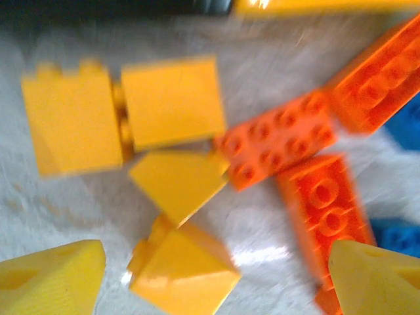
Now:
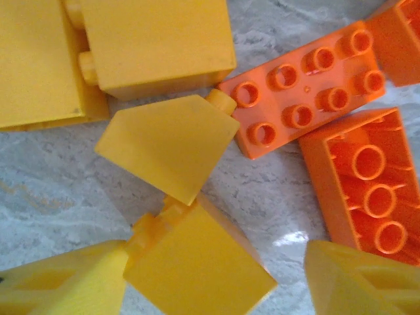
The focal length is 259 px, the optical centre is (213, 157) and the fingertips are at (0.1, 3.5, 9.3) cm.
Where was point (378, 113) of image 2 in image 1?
[328, 160]
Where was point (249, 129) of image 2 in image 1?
[235, 169]
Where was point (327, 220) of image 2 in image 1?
[296, 236]
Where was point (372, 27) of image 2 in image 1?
[326, 94]
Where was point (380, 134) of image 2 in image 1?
[332, 173]
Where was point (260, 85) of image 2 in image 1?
[244, 137]
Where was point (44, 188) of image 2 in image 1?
[83, 211]
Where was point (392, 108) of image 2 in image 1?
[337, 156]
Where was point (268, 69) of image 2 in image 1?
[250, 126]
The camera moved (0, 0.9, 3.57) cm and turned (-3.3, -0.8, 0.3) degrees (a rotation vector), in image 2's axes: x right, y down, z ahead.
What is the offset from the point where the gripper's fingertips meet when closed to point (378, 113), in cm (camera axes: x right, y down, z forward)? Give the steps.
Same point in image 1: (328, 160)
Lens distortion: small
Without the rotation = (328, 160) rotated by (3.3, 0.8, -0.3) degrees = (332, 144)
Shift in x = 332 - 378 = -46 px
Pixels from centre = 332 - 213 = 119 px
Depth = (focal length × move right - pixels from centre × move ahead) / shift = (259 × 0 - 119 × 3.57) / (-46) = (0 - 424.83) / (-46) = -424.83 / (-46) = 9.2 cm
Right of the camera = (x - centre x) × depth / focal length = (378 - 213) × 9.2 / 259 = 5.9 cm
Down from the camera = (y - centre y) × depth / focal length = (113 - 157) × 9.2 / 259 = -1.6 cm
Offset = (right, down, depth) - fingertips = (5.9, -1.6, 9.2) - (0.1, 3.5, 9.3) = (5.8, -5.1, -0.1) cm
Is that point where the fingertips would close? no
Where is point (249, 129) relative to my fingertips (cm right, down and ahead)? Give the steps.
Same point in image 1: (235, 169)
Lens distortion: small
Without the rotation = (235, 169) rotated by (3.3, 0.8, -0.3) degrees = (239, 154)
Shift in y = 154 - 129 = 25 px
Pixels from centre = 154 - 157 = -3 px
Depth = (focal length × move down - pixels from centre × move ahead) / shift = (259 × 0.9 - (-3) × 3.57) / 25 = (233.1 - (-10.71)) / 25 = 243.81 / 25 = 9.8 cm
Right of the camera = (x - centre x) × depth / focal length = (249 - 213) × 9.8 / 259 = 1.4 cm
Down from the camera = (y - centre y) × depth / focal length = (129 - 157) × 9.8 / 259 = -1.1 cm
Offset = (right, down, depth) - fingertips = (1.4, -1.1, 9.8) - (0.1, 3.5, 9.3) = (1.3, -4.6, 0.5) cm
Is that point where the fingertips would close? no
